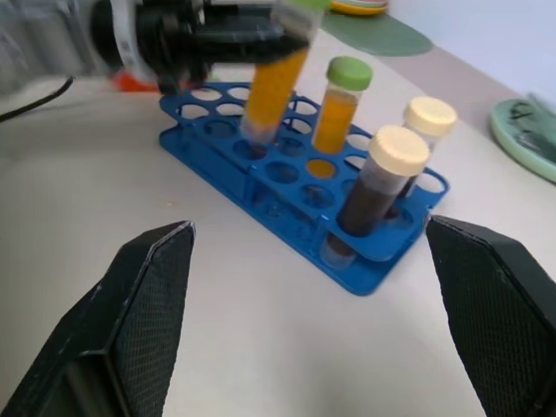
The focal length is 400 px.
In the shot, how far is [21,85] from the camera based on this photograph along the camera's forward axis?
10.77 inches

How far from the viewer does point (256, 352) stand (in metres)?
0.240

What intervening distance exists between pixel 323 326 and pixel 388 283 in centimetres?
6.9

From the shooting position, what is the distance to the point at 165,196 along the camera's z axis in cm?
32.1

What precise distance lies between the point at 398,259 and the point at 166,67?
8.74 inches

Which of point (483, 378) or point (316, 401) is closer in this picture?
point (483, 378)

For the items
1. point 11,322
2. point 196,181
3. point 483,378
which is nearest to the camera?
point 483,378

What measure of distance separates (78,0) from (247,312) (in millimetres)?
229

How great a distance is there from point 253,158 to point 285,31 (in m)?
0.111

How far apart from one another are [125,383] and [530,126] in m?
0.594

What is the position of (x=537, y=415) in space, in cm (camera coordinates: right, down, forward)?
(4.1, 3.3, 6.2)

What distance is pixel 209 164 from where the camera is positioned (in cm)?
33.1

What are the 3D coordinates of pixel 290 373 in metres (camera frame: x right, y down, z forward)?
(0.008, 0.098, 0.235)

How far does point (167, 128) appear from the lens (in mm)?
386

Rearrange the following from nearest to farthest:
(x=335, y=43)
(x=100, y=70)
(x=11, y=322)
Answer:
(x=11, y=322)
(x=100, y=70)
(x=335, y=43)

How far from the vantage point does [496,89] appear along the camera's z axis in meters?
0.625

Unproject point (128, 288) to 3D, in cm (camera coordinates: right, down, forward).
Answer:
(-2.5, 1.3, 6.5)

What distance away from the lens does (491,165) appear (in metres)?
0.458

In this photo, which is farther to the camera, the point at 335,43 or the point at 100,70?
the point at 335,43

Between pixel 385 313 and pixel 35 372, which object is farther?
pixel 385 313

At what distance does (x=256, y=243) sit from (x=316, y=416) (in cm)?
12.9

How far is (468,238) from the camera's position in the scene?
0.082 m

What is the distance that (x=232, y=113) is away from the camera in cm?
36.2
